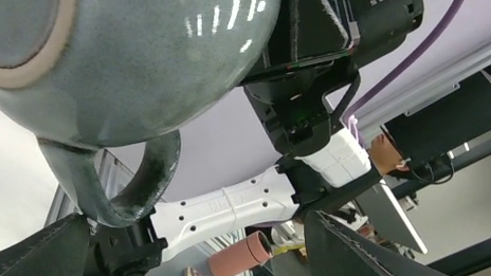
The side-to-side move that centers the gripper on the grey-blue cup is 0.019 metres to the left.
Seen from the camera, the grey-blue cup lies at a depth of 0.084 metres.
